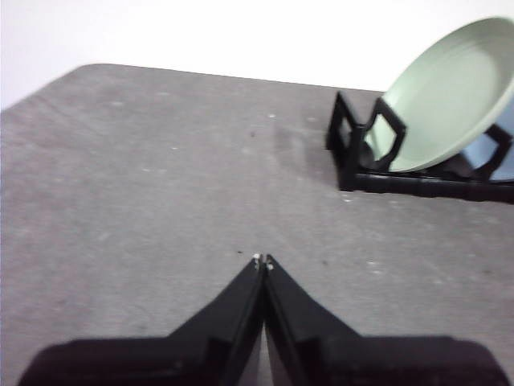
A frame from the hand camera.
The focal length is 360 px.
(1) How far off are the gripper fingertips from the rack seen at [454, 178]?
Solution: about 37.8 centimetres
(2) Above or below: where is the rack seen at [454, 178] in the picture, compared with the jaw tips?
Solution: above
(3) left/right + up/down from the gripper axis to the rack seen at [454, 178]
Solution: 22.1 centimetres right; 6.2 centimetres down
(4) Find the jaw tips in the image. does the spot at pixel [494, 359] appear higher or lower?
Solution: lower
